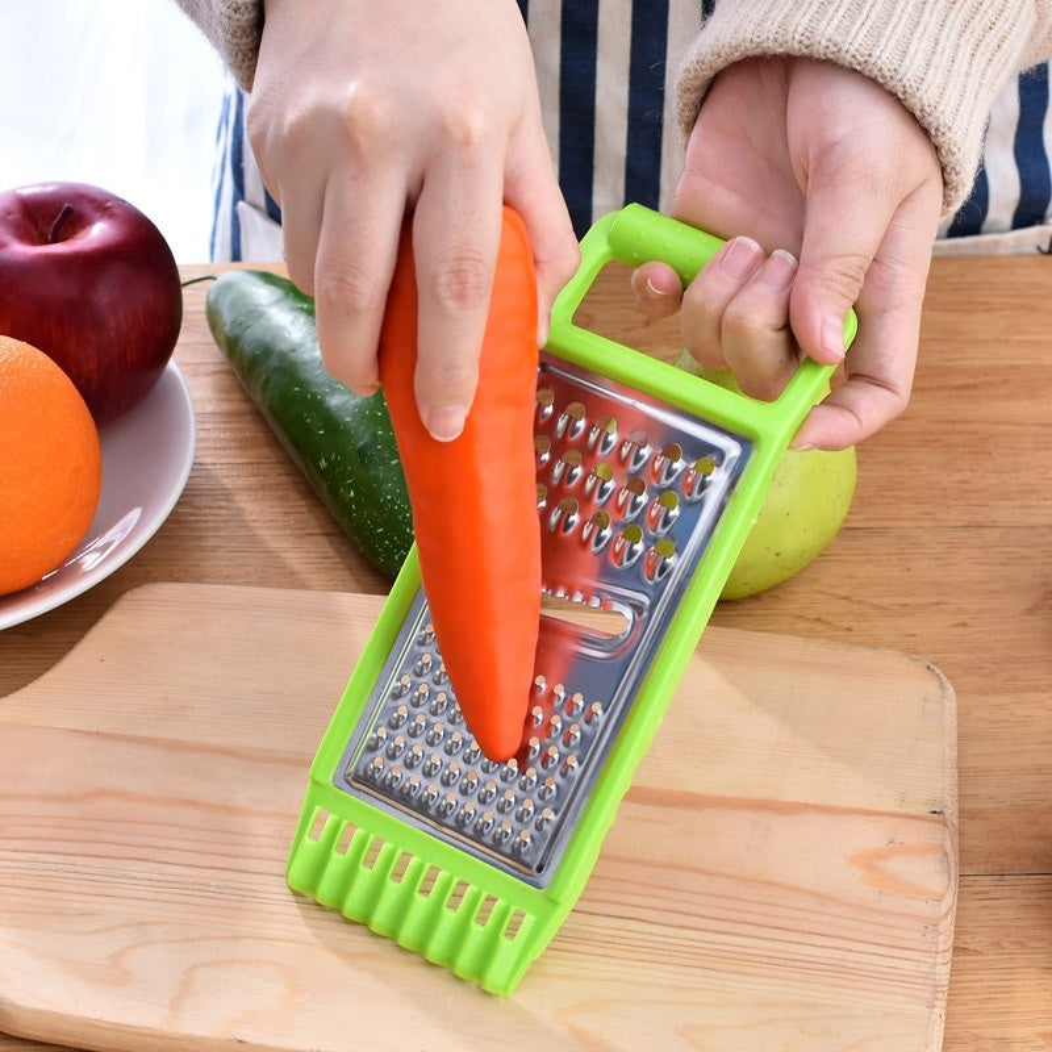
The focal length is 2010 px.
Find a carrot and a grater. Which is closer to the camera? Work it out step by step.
Carrot: at (479, 496), depth: about 54.3 cm
Grater: at (596, 679), depth: about 59.8 cm
Comparison: 54.3 < 59.8
Answer: carrot
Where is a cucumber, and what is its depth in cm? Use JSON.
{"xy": [316, 412], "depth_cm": 73.4}
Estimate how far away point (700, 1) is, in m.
0.789
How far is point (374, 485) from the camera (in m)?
0.708
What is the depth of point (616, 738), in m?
0.591
